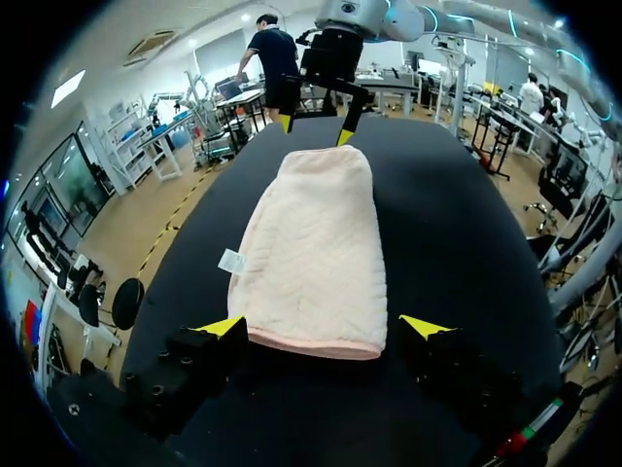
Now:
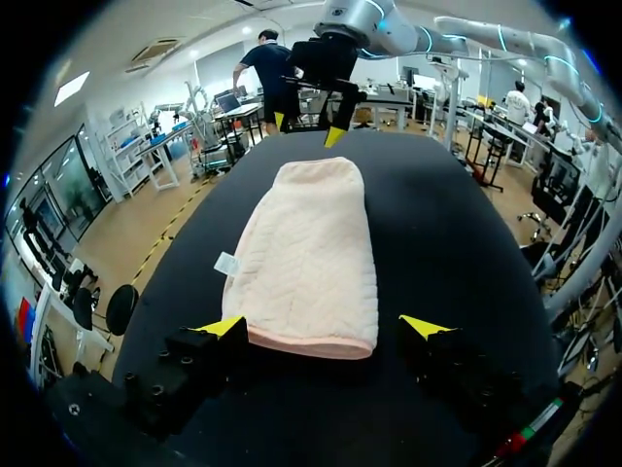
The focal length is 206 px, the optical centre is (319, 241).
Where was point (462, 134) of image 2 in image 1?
[468, 120]
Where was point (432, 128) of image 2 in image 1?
[438, 114]
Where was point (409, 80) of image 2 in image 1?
[414, 64]
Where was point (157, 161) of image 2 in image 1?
[160, 151]
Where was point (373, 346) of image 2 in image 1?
[381, 349]
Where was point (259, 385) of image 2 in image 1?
[267, 385]
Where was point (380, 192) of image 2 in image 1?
[388, 182]
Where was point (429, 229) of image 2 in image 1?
[438, 222]
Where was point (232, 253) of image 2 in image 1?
[237, 249]
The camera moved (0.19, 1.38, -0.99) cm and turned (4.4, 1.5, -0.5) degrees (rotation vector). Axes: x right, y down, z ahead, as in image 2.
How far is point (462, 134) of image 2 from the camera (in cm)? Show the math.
In image 1: (468, 120)
Lens distortion: too large to triangulate
Estimated depth: about 283.5 cm
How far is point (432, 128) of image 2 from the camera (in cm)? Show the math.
In image 1: (438, 114)
Lens distortion: too large to triangulate
Estimated depth: about 232.0 cm
